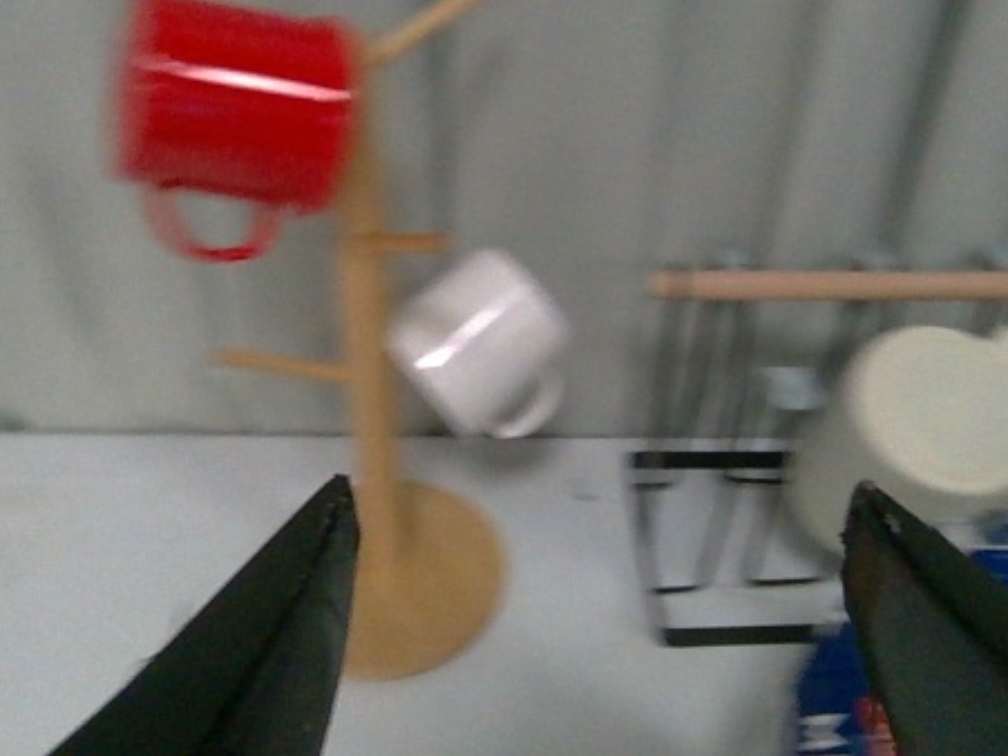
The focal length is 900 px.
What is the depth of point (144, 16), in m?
0.280
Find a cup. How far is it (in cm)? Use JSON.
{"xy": [481, 341], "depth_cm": 39.7}
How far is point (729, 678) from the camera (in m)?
0.428
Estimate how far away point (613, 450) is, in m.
0.561
